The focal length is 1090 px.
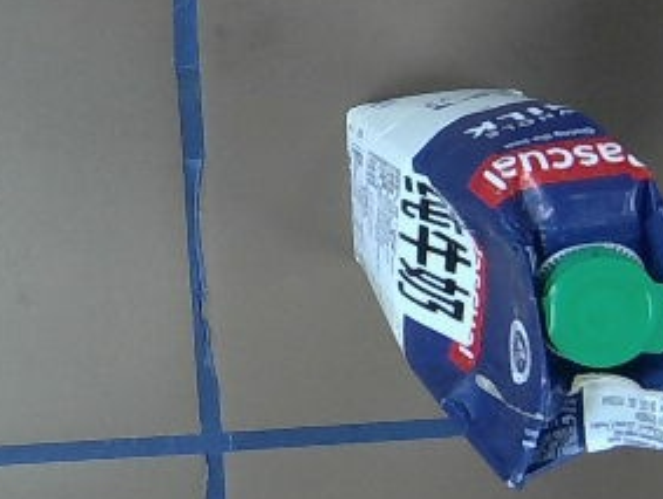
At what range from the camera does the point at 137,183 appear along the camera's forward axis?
471mm

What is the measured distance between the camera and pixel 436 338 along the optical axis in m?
0.37

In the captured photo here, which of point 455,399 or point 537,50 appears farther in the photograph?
point 537,50

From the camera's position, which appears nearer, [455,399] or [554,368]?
[554,368]

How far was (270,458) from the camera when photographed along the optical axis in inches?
20.51

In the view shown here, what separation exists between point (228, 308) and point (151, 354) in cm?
4.2

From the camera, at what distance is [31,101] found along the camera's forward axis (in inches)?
17.88

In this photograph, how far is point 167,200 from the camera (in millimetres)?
475

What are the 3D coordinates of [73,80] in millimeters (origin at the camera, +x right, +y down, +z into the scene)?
(-109, -72, 454)

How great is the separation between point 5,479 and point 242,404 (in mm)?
119

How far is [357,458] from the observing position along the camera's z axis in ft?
1.73

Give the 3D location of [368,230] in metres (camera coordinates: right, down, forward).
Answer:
(0.014, -0.008, 0.437)

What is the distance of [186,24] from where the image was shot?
0.45m

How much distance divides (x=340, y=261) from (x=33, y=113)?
151 mm

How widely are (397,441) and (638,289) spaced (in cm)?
24.2

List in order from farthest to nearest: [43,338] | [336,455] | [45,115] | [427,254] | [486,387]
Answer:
[336,455] > [43,338] > [45,115] > [427,254] > [486,387]

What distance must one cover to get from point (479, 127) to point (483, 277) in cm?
4.8

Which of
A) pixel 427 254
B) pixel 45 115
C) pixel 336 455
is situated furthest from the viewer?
pixel 336 455

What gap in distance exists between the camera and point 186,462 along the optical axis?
51.6 cm

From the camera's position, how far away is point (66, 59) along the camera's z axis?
1.477 feet

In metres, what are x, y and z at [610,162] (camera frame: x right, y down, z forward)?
(0.077, -0.025, 0.319)

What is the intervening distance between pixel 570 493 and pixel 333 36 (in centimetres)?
24.7

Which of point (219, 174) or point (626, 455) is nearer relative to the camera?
point (219, 174)
